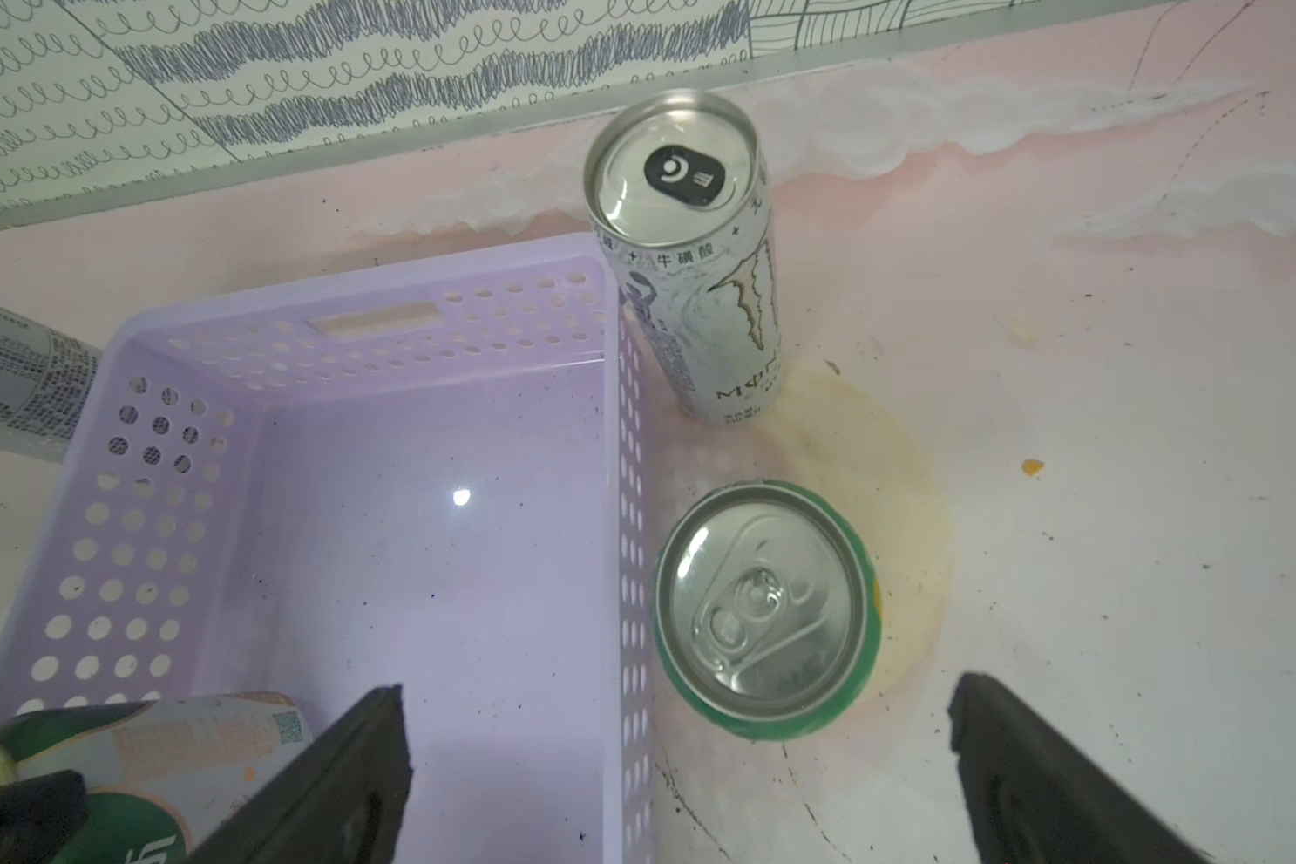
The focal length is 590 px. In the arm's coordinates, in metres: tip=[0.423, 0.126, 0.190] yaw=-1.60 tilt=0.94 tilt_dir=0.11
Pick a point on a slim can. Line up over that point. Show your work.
Slim can: pixel (675, 166)
Where the gripper would land: (720, 708)
Gap right in the image: about -0.006 m
Gap up in the image: about 0.133 m
Image right, in the arm's axes = (cos(yaw), sin(yaw)) = (cos(-1.60), sin(-1.60)) = (-0.029, -1.000)
Image up, in the arm's axes = (-sin(yaw), cos(yaw)) = (1.000, -0.029)
Move = gap right * image right + gap up * image up = -0.006 * (-0.029, -1.000) + 0.133 * (1.000, -0.029) = (0.133, 0.002) m
Target = tip + move = (0.423, 0.126) + (0.133, 0.002) = (0.556, 0.128) m
Distance to move = sqrt(0.133^2 + 0.002^2) = 0.133 m
Lined up before the move (within 0.02 m)? 0.133 >= 0.02, so no
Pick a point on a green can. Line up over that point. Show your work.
Green can: pixel (767, 595)
Where the gripper would land: (720, 708)
Gap right in the image: about 0.013 m
Gap up in the image: about 0.025 m
Image right, in the arm's axes = (cos(yaw), sin(yaw)) = (cos(-1.60), sin(-1.60)) = (-0.029, -1.000)
Image up, in the arm's axes = (-sin(yaw), cos(yaw)) = (1.000, -0.029)
Move = gap right * image right + gap up * image up = 0.013 * (-0.029, -1.000) + 0.025 * (1.000, -0.029) = (0.025, -0.014) m
Target = tip + move = (0.423, 0.126) + (0.025, -0.014) = (0.448, 0.112) m
Distance to move = sqrt(0.025^2 + (-0.014)^2) = 0.029 m
Lined up before the move (within 0.02 m)? 0.029 >= 0.02, so no
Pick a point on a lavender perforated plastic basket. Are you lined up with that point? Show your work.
Lavender perforated plastic basket: pixel (349, 505)
Where the gripper would land: (720, 708)
Gap right in the image: about -0.212 m
Gap up in the image: about 0.087 m
Image right, in the arm's axes = (cos(yaw), sin(yaw)) = (cos(-1.60), sin(-1.60)) = (-0.029, -1.000)
Image up, in the arm's axes = (-sin(yaw), cos(yaw)) = (1.000, -0.029)
Move = gap right * image right + gap up * image up = -0.212 * (-0.029, -1.000) + 0.087 * (1.000, -0.029) = (0.093, 0.209) m
Target = tip + move = (0.423, 0.126) + (0.093, 0.209) = (0.516, 0.335) m
Distance to move = sqrt(0.093^2 + 0.209^2) = 0.229 m
Lined up (within 0.02 m)? 0.229 >= 0.02, so no
